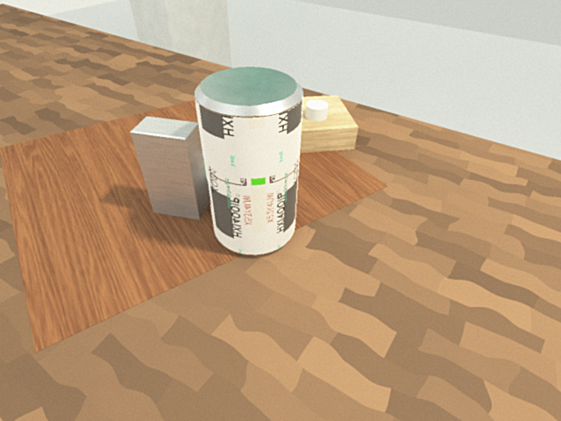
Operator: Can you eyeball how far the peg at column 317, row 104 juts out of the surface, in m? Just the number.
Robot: 0.013
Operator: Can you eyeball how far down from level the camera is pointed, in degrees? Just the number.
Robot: 42
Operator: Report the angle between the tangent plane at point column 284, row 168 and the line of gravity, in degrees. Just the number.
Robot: 0
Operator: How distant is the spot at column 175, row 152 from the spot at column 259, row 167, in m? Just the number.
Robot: 0.078
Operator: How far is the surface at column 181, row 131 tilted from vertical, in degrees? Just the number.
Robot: 90
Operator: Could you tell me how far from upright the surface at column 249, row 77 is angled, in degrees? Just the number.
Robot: 90
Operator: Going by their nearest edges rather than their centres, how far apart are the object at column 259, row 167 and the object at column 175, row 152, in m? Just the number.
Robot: 0.015
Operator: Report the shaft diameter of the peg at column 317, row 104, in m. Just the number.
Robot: 0.023
